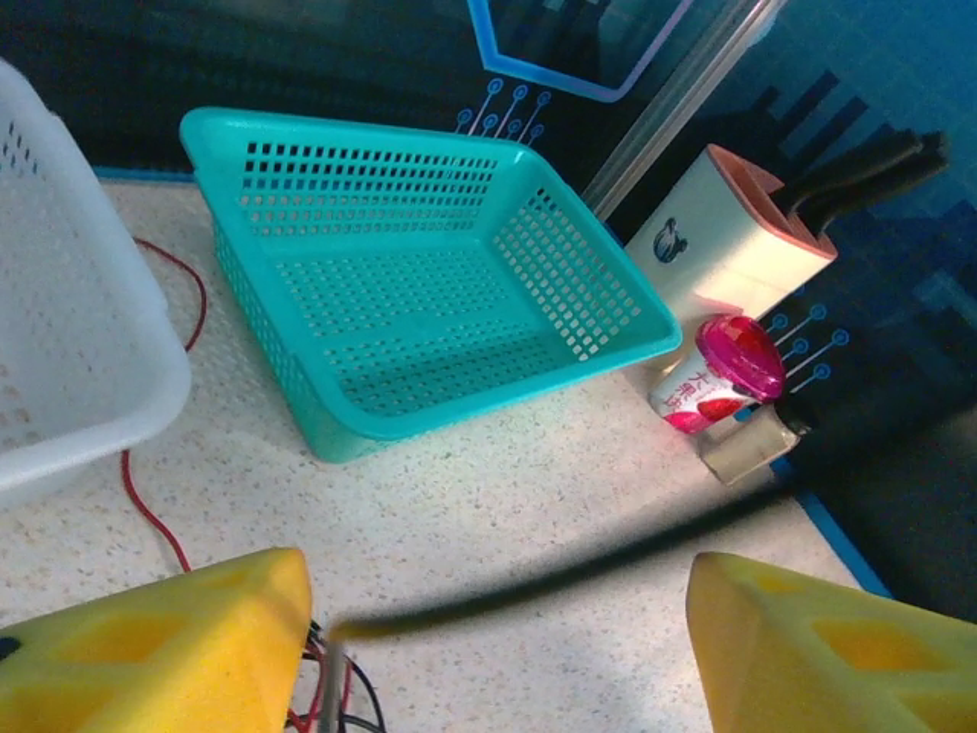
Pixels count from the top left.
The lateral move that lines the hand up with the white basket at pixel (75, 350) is 21.8 cm left.
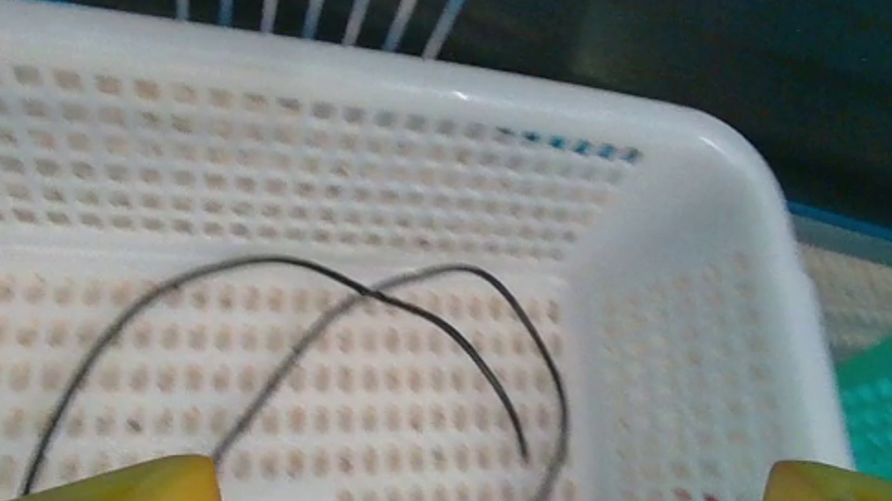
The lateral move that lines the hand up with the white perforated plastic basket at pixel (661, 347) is 6.9 cm right.
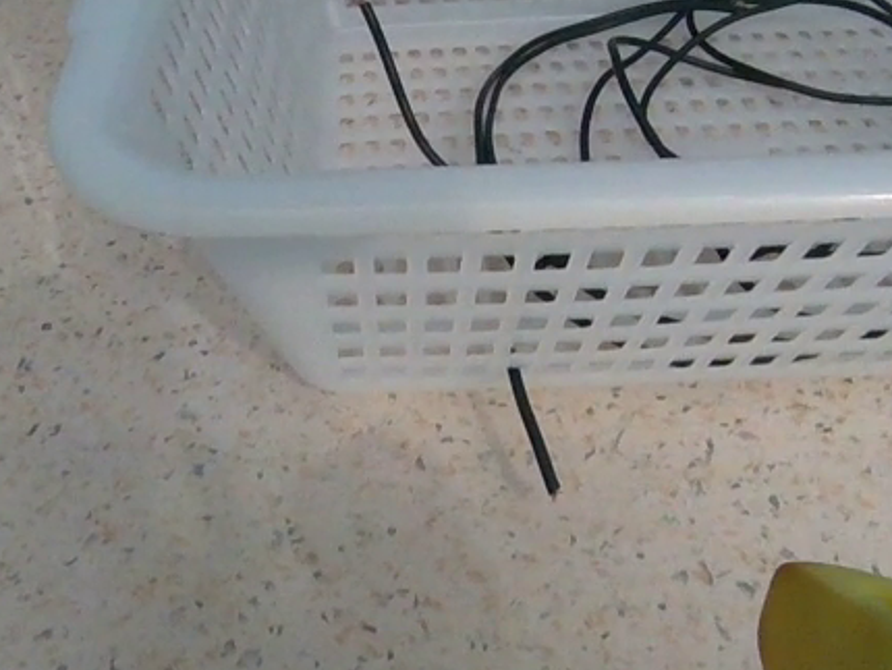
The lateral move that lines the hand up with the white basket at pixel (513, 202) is 2.4 cm right.
